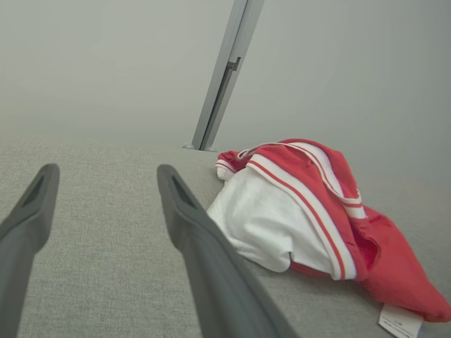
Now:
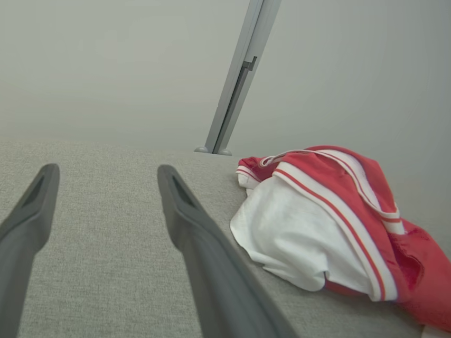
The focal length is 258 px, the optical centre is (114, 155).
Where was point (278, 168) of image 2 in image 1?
[251, 160]
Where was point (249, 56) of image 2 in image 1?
[233, 56]
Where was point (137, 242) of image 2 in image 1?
[117, 229]
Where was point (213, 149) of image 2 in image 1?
[199, 147]
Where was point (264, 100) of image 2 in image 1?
[248, 99]
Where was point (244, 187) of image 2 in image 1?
[223, 180]
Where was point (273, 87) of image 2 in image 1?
[257, 87]
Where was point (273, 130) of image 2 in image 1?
[257, 129]
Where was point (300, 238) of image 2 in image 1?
[268, 223]
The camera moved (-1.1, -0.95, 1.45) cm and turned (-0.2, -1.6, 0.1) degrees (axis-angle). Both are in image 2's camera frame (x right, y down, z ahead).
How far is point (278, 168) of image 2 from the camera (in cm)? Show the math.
In image 1: (251, 160)
Lens distortion: small
Corrected for the turn = (251, 160) rotated by (0.2, 1.6, -0.1) degrees = (260, 159)
Parallax in x = 260 − 278 = -18 px
Pixels from centre = 260 − 114 = 146 px
Depth = (focal length × move right − pixels from centre × move ahead) / parallax = (258 × (-1.1) − 146 × 1.45) / (-18) = (-283.8 − 211.7) / (-18) = -495.5 / (-18) = 27.5 cm
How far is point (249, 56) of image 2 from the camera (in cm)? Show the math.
In image 1: (233, 56)
Lens distortion: small
Corrected for the turn = (233, 56) rotated by (0.2, 1.6, -0.1) degrees = (242, 53)
Parallax in x = 242 − 249 = -7 px, too small to triangulate
Depth ≈ 63.0 cm
